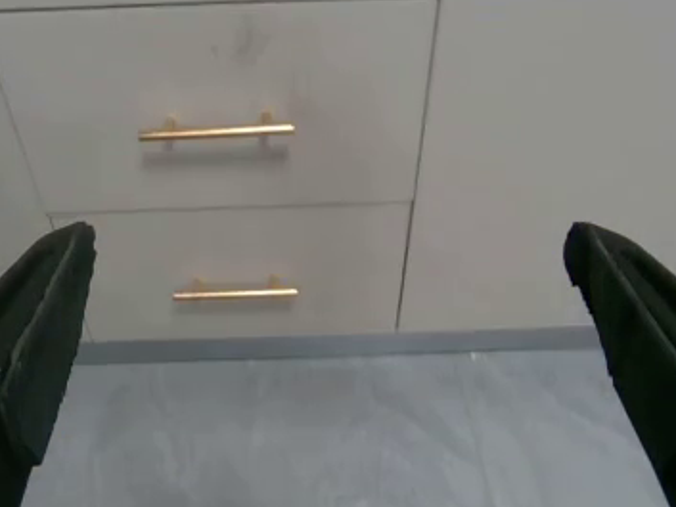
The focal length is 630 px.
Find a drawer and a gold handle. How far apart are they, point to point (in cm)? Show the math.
Drawer: at (318, 64), depth: about 61.3 cm
Gold handle: at (196, 293), depth: about 81.9 cm
Difference across the image: about 28.0 cm
Depth difference = 81.9 - 61.3 = 20.6 cm
Straight-line distance = sqrt(difference across the image^2 + depth difference^2) = sqrt(28.0^2 + 20.6^2) = 34.8 cm
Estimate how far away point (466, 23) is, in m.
0.595
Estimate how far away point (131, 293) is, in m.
0.838
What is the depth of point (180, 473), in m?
0.813
